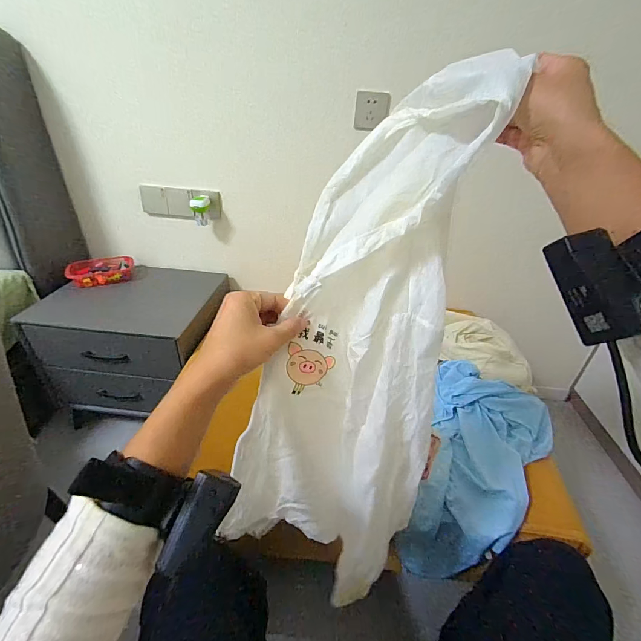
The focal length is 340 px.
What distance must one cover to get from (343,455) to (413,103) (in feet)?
1.20

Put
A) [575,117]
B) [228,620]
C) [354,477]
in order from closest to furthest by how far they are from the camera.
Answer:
1. [575,117]
2. [354,477]
3. [228,620]

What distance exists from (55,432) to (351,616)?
97.9cm

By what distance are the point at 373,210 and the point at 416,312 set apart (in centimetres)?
11.3

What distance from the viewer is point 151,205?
1093mm

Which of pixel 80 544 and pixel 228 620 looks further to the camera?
pixel 228 620

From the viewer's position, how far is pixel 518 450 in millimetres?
664

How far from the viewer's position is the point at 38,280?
1.01 meters

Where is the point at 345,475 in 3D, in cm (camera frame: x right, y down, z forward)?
(2.9, 17.7, 39.4)

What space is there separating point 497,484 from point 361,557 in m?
0.33

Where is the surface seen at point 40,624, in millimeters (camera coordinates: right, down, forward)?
(-160, 174, 197)

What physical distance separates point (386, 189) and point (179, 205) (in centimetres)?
95.3

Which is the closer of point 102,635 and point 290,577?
point 102,635

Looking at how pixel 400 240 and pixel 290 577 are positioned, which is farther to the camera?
pixel 290 577

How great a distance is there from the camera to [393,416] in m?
0.39

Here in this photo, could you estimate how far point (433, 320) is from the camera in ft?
1.16

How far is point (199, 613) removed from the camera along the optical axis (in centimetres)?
44.3

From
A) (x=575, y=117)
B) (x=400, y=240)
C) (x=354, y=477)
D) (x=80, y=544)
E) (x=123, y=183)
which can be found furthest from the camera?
(x=123, y=183)

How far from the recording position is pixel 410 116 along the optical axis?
331 mm

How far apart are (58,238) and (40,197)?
11.9 centimetres

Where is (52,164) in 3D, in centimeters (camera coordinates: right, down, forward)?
(-80.4, -46.8, 103.5)

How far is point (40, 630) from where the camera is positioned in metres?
0.20

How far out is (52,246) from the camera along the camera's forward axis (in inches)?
40.50
